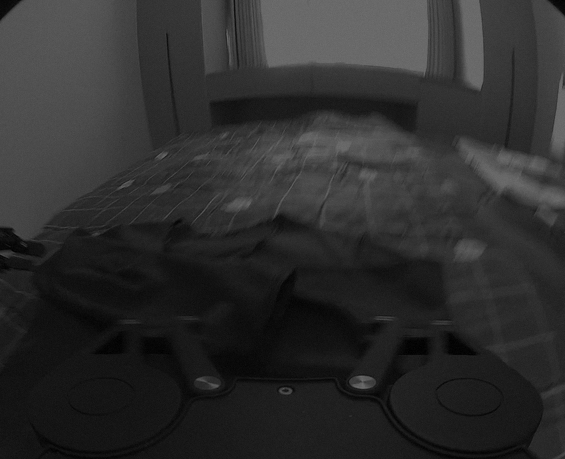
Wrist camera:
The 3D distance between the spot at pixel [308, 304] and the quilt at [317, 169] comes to 39.0cm.
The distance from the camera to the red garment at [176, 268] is 26.3cm.
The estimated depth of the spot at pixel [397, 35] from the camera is 145.1cm.
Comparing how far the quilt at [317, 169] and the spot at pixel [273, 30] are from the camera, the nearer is the quilt at [317, 169].
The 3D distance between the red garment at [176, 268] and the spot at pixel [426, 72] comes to 218.5cm.
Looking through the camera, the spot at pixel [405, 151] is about 64.5cm away.
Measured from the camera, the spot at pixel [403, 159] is 58.8cm away.
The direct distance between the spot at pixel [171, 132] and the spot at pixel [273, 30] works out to 119.4cm.
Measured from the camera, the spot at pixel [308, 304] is 21.0cm away.
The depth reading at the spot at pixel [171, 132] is 167.8cm.
